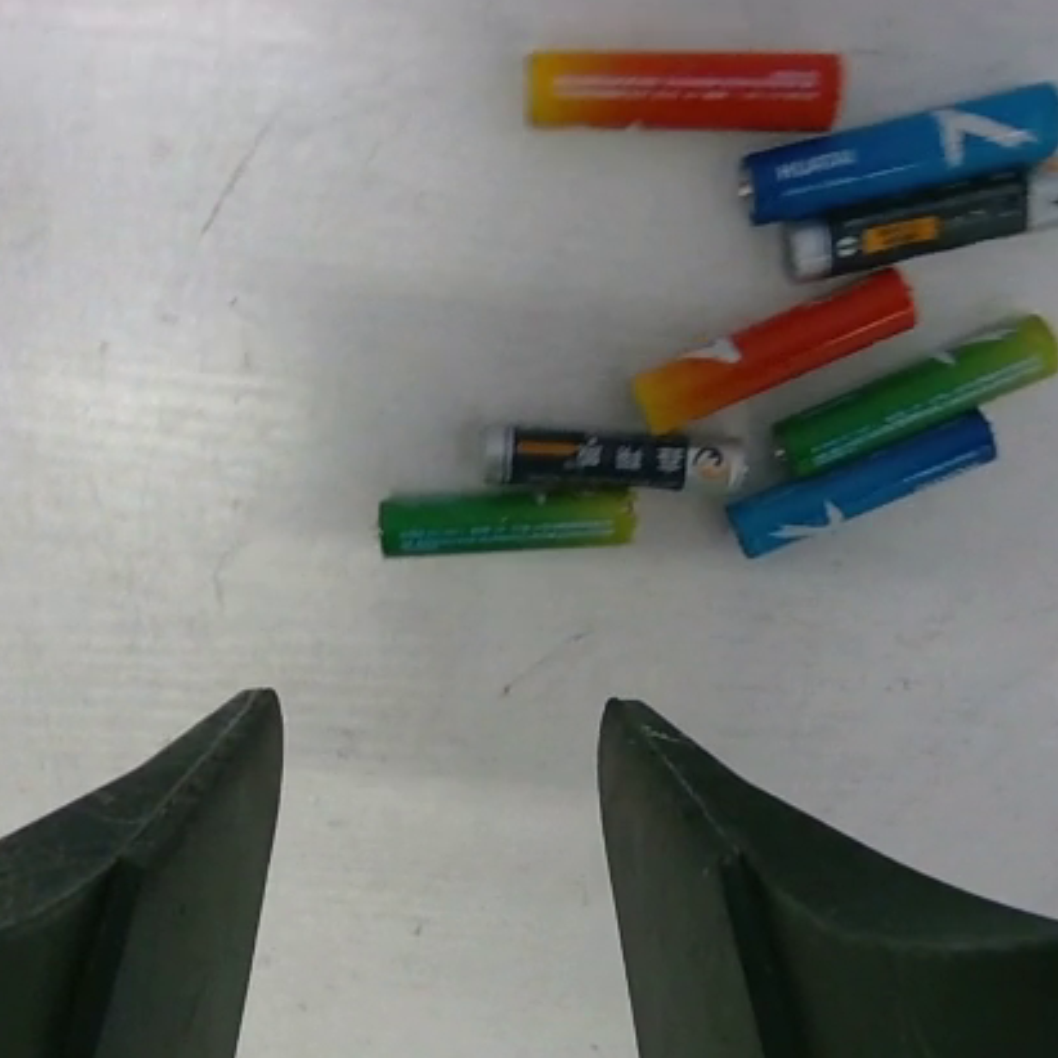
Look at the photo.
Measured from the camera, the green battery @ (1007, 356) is 15 cm away.
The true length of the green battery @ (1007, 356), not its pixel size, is 4 cm.
